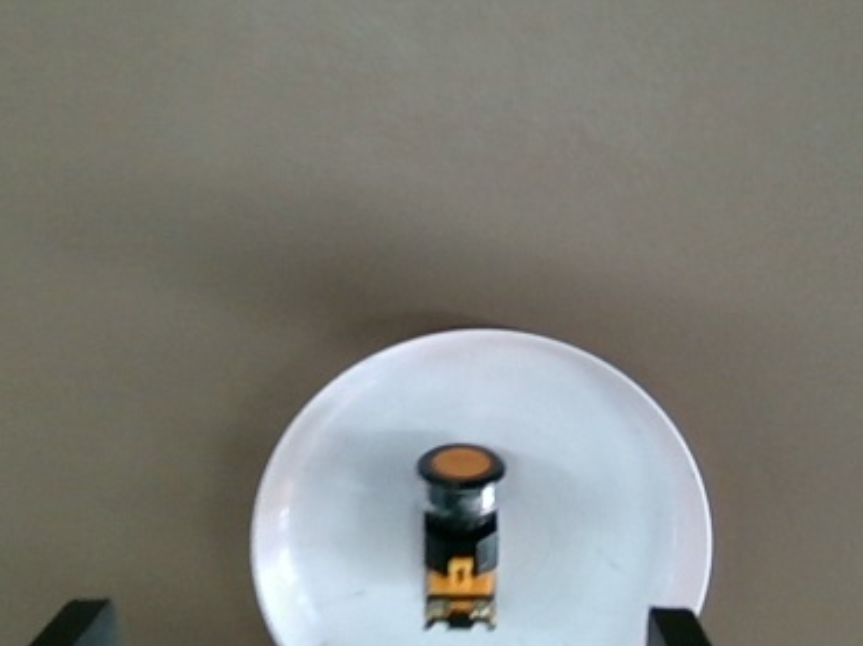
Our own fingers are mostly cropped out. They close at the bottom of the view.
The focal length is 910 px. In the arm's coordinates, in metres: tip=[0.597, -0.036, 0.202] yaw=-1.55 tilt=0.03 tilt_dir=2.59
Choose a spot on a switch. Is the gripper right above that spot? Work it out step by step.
Switch: pixel (462, 535)
Spot straight below the gripper: (423, 380)
Offset right in the image ≈ 0.014 m
Offset up in the image ≈ -0.056 m
Image right, in the arm's axes = (cos(yaw), sin(yaw)) = (cos(-1.55), sin(-1.55)) = (0.021, -1.000)
Image up, in the arm's axes = (-sin(yaw), cos(yaw)) = (1.000, 0.021)
Move = offset right × image right + offset up × image up = 0.014 × (0.021, -1.000) + (-0.056) × (1.000, 0.021) = (-0.056, -0.015) m
New position = tip + move = (0.597, -0.036) + (-0.056, -0.015) = (0.541, -0.051) m
Length of the move = √((-0.056)² + (-0.015)²) = 0.058 m
Lined up (within 0.02 m)? 0.058 ≥ 0.02, so no
